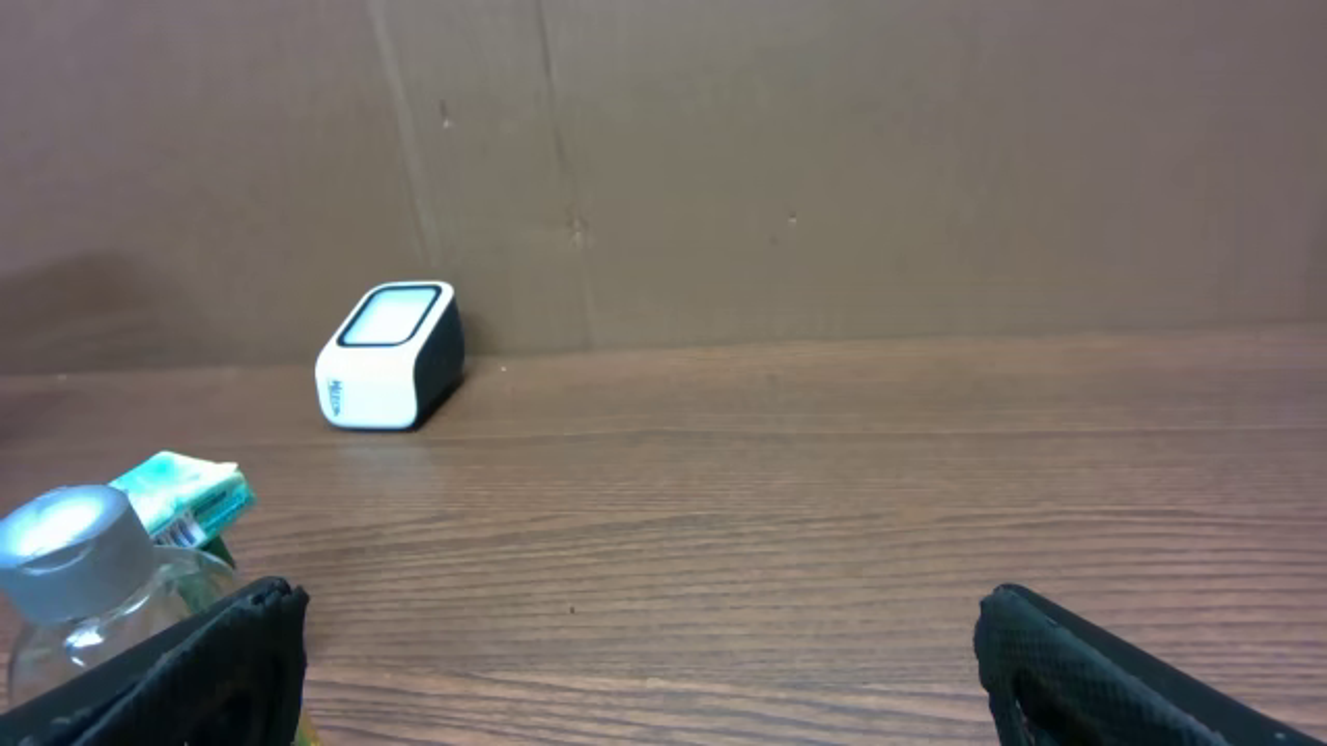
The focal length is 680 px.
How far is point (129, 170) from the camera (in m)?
0.647
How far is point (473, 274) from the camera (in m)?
0.644
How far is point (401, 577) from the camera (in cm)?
38.5
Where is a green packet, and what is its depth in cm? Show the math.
Location: (191, 496)
Edges: (115, 480), (239, 515)
Span in pixels = sqrt((239 - 115)^2 + (515 - 480)^2) = 129 px
Physical span: about 5.3 cm
Depth = focal length * physical span / span in pixels = 680 * 5.3 / 129 = 27.9 cm
